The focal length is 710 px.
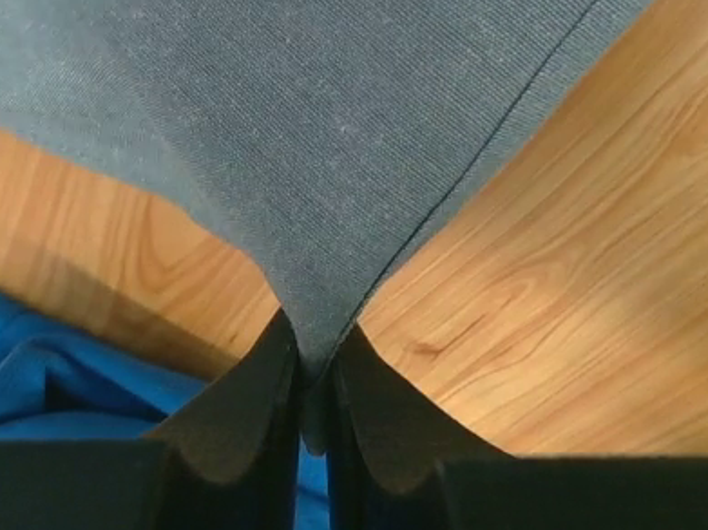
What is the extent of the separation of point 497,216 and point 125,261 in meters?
0.109

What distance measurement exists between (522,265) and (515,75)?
0.202 feet

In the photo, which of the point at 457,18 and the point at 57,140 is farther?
the point at 57,140

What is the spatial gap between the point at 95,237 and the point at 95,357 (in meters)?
0.035

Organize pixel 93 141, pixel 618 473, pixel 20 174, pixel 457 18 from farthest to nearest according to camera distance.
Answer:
pixel 20 174, pixel 93 141, pixel 457 18, pixel 618 473

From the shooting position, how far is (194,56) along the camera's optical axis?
13.7 centimetres

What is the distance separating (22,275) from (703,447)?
0.209 metres

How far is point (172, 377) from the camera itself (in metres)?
0.212

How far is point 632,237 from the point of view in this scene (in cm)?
16.4

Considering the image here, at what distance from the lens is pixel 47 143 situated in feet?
0.556

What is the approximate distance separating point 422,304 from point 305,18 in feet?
0.287

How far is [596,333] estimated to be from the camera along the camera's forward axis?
0.183 meters

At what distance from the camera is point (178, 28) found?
13.6cm

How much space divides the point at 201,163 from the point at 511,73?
0.063 meters

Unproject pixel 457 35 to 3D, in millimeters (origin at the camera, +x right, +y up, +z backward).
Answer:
(18, 41, -125)

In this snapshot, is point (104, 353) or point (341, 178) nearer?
point (341, 178)

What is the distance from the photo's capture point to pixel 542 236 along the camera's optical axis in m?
0.169

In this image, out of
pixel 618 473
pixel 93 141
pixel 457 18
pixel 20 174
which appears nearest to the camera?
pixel 618 473

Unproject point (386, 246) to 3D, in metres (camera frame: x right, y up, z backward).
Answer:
(0.006, 0.004, -0.133)

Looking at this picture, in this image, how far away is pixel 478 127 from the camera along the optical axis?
12.9 cm

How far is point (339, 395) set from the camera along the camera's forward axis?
0.097m

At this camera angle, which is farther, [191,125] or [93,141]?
[93,141]

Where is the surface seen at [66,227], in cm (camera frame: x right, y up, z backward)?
(-8.5, 1.1, -20.4)
